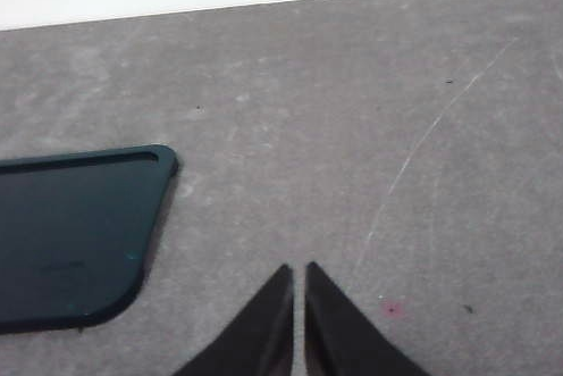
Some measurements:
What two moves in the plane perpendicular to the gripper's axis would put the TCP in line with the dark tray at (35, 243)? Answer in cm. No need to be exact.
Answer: 16 cm left and 9 cm down
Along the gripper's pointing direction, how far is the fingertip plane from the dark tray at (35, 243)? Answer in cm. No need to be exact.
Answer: Approximately 17 cm
